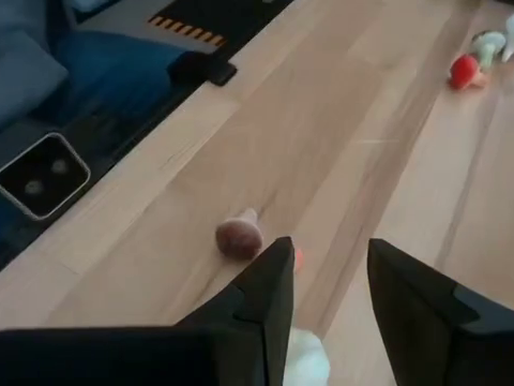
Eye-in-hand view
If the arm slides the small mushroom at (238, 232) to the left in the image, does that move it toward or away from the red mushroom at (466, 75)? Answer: away from
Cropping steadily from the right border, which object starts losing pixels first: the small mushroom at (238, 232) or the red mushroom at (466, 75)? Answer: the red mushroom
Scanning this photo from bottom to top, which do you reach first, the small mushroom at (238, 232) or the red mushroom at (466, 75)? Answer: the small mushroom
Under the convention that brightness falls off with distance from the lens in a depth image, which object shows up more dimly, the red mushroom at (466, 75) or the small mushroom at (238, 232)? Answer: the red mushroom
